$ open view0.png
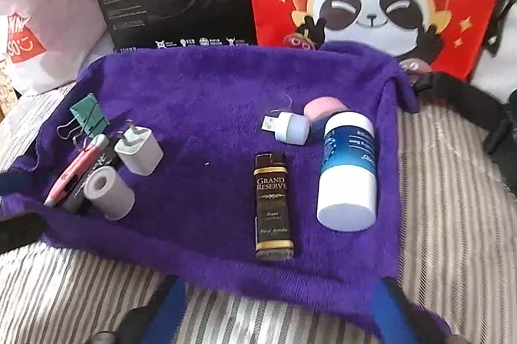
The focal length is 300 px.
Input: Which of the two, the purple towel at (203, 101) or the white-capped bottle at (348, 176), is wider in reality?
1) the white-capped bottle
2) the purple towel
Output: 2)
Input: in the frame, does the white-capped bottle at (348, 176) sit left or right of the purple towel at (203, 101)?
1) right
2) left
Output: 1)
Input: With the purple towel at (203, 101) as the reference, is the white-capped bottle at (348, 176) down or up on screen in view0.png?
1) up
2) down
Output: 2)
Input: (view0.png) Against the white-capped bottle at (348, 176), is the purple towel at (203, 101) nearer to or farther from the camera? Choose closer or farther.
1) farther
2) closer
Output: 1)
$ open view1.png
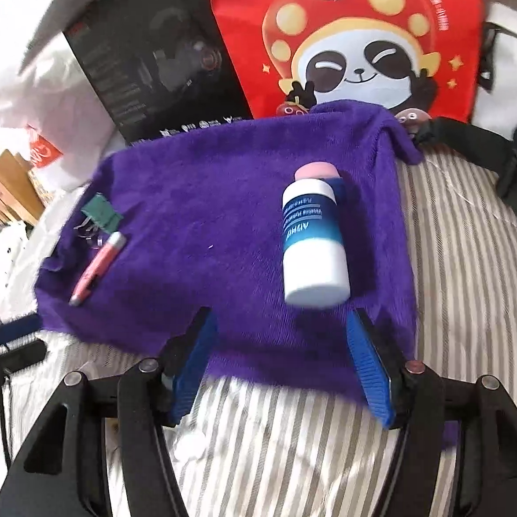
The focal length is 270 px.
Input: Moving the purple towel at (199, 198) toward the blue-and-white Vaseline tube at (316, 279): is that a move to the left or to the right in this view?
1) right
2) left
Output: 1)
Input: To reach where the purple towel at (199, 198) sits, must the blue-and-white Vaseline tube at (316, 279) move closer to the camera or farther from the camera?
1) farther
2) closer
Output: 1)
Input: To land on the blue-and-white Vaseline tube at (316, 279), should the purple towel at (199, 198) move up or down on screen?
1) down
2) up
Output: 1)
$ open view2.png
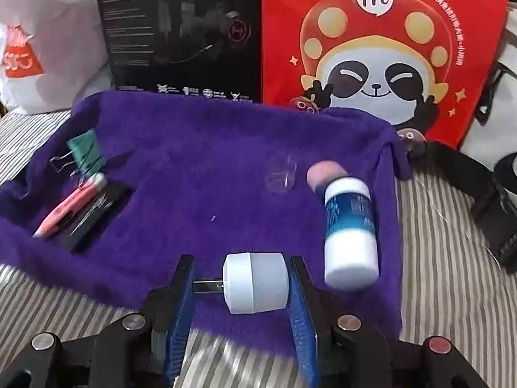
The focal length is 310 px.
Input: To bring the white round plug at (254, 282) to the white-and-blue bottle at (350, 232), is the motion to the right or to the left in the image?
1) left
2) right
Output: 2)
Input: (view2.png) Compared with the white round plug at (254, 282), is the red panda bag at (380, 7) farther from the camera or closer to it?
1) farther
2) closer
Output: 1)
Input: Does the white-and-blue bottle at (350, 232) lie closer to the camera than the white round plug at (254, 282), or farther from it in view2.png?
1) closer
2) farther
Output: 2)
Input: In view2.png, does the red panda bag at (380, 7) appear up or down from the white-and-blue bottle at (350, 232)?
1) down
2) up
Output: 2)
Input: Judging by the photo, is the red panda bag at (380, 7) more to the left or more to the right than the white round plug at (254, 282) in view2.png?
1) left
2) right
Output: 2)
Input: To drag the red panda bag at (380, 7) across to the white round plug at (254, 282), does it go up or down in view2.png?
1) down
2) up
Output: 1)
